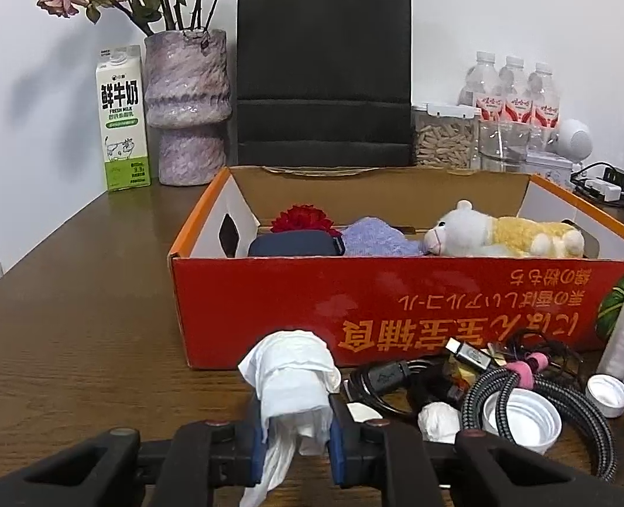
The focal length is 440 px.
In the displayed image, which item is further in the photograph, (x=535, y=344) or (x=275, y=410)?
(x=535, y=344)

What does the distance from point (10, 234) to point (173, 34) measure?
57.7 cm

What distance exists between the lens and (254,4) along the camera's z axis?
0.569 meters

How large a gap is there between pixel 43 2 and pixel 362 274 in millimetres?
549

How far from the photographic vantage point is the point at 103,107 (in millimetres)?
611

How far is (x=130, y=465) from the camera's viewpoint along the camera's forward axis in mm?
80

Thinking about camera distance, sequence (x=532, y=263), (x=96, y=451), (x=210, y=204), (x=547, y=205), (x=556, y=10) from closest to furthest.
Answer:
(x=96, y=451) → (x=532, y=263) → (x=210, y=204) → (x=547, y=205) → (x=556, y=10)

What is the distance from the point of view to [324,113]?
62.9 centimetres

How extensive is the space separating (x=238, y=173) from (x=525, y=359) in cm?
31.7

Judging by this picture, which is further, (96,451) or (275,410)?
(275,410)

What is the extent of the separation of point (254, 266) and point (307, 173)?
234 millimetres

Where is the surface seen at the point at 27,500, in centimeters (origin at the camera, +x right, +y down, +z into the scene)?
(-4.8, 4.0, 5.3)

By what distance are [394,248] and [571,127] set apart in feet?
1.846

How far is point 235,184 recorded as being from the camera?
0.425 metres

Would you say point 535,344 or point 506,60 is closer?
point 535,344

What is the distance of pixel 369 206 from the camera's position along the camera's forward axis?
1.473 feet

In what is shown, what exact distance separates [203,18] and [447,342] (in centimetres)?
66.0

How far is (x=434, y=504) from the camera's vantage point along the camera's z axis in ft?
0.207

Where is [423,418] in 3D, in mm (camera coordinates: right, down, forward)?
(51, 73, 182)

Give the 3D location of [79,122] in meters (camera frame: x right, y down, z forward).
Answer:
(-0.432, -0.256, 0.715)

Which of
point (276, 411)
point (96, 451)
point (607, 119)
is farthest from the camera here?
point (607, 119)

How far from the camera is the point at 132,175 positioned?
26.16 inches

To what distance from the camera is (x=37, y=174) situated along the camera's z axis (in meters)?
0.746
